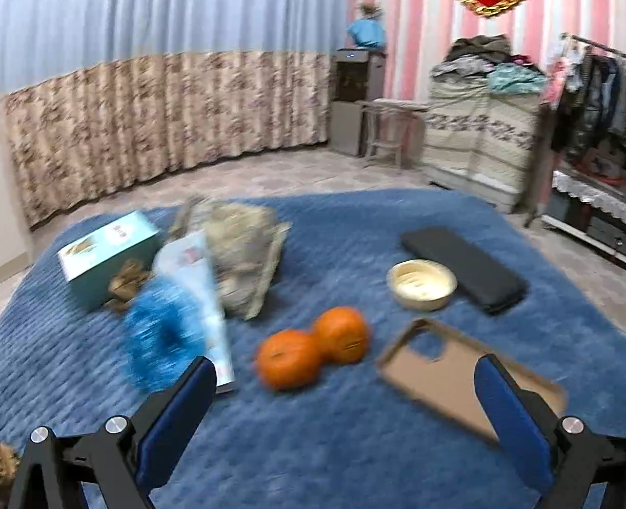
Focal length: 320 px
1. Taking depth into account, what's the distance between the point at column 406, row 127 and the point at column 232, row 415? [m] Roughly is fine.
2.68 m.
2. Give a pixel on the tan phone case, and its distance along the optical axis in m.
column 446, row 380, 0.21 m
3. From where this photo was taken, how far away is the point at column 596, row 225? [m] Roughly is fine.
1.42 m.
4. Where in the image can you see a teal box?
column 108, row 255
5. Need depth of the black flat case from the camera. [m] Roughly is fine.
0.31 m.
